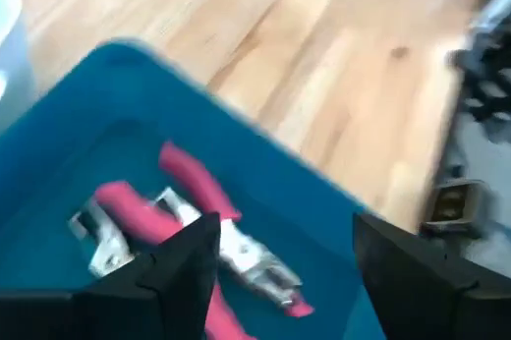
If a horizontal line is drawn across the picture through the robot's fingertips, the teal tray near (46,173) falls above it.
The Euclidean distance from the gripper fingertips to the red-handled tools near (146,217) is 12 cm.
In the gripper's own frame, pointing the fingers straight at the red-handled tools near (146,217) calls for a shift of 8 cm left and 4 cm down.
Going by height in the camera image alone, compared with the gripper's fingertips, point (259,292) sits lower.
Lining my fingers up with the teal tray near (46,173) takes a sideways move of 14 cm left.
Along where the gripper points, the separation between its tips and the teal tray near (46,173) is 9 cm.
